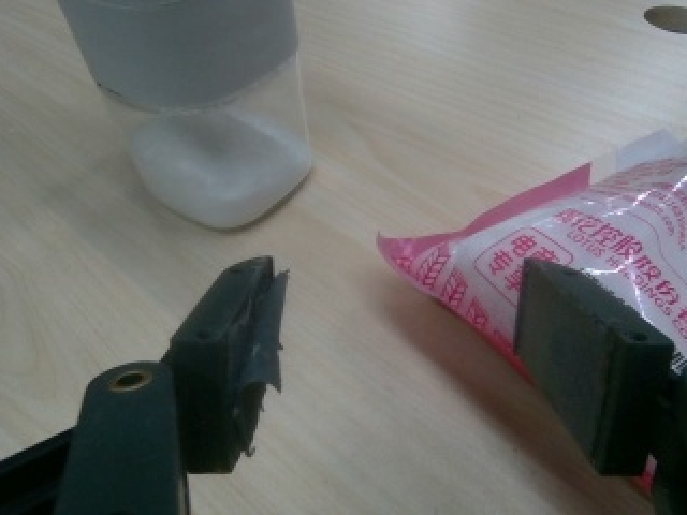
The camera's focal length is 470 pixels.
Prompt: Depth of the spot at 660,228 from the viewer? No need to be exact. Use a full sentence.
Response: The depth of the spot at 660,228 is 14 centimeters.

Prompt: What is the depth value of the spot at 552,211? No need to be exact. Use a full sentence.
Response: The distance between the lens and the spot at 552,211 is 16 centimeters.

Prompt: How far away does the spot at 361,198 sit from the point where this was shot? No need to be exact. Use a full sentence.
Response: By my estimate, the spot at 361,198 is 23 centimeters from the camera.

